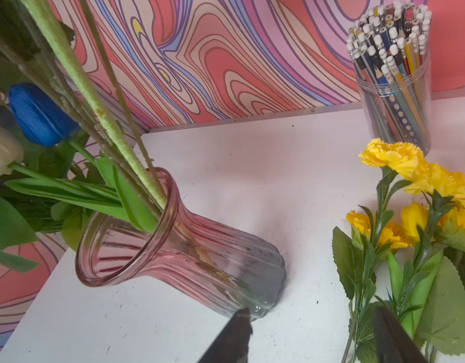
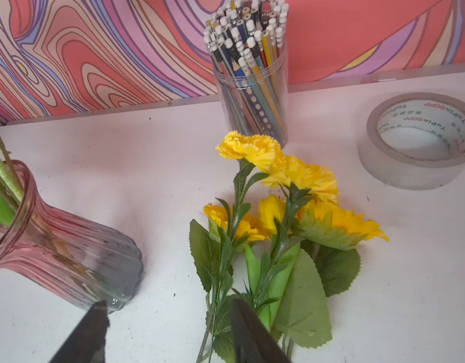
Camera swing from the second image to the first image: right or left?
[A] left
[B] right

A

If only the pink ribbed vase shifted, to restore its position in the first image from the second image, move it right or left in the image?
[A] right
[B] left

A

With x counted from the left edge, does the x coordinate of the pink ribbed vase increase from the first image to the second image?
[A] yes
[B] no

B

